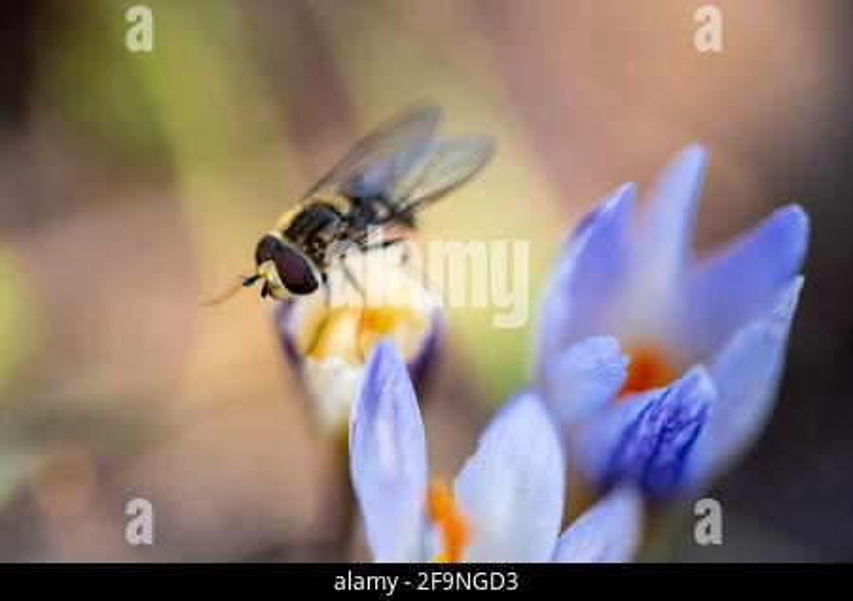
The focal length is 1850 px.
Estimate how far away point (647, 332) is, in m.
0.074
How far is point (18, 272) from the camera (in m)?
0.084
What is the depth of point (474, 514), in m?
0.069
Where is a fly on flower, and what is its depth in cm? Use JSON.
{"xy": [366, 200], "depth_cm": 7.3}
